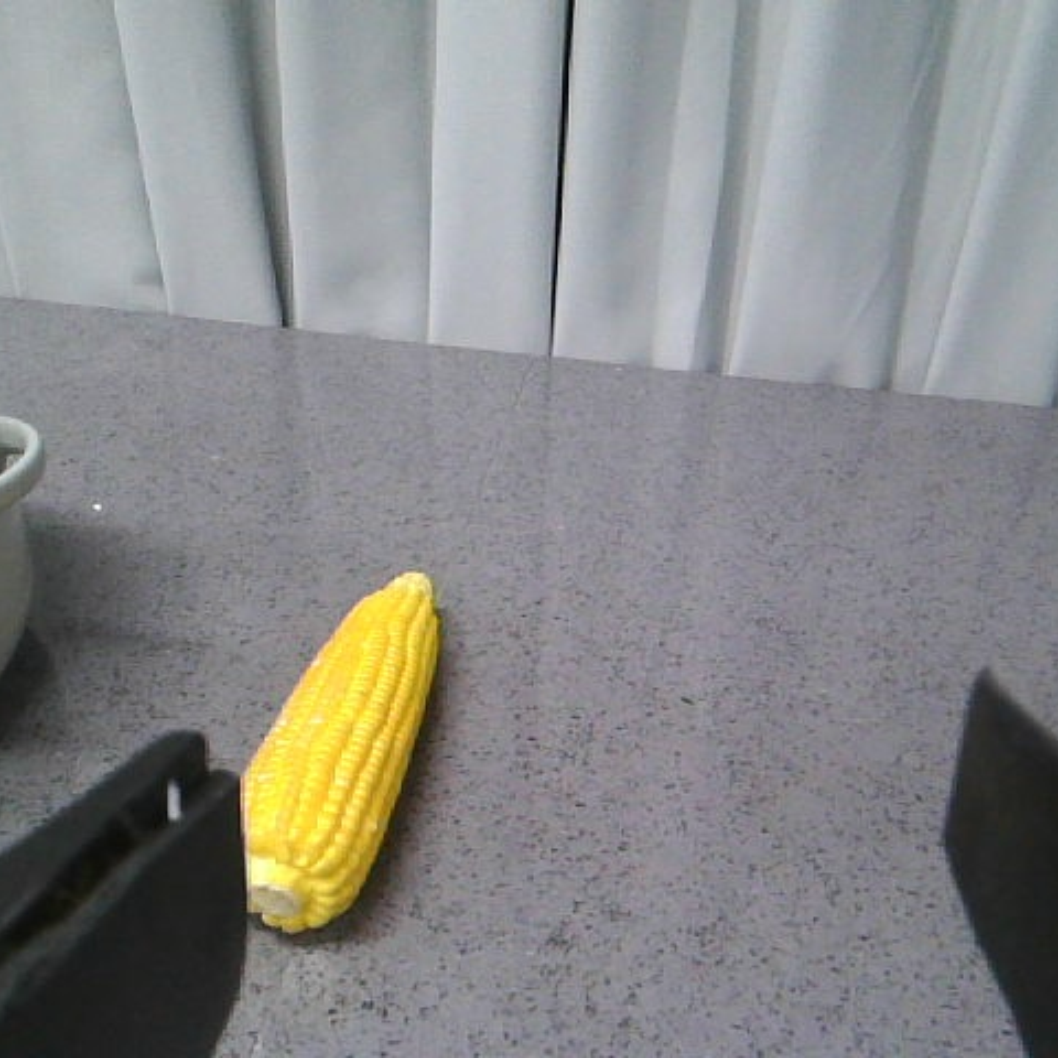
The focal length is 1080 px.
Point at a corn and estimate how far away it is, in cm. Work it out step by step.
Location: (322, 776)
Opposite edges: (274, 724), (405, 770)
Size in pixels = √((405 − 274)² + (770 − 724)²) = 139 px
Actual size ≈ 4.9 cm
Depth = focal length × actual size / size in pixels = 1080 × 4.9 / 139 = 38.1 cm
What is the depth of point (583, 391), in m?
0.74
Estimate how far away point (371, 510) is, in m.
0.59
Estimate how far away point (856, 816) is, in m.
0.42
